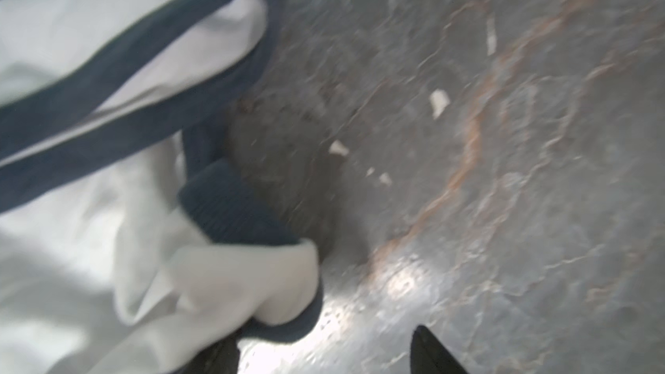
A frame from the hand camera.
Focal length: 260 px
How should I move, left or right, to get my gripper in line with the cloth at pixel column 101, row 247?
left
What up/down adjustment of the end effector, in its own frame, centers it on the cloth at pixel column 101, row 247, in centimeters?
2.1 centimeters up
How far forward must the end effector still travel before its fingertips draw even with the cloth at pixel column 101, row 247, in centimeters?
roughly 2.1 centimeters
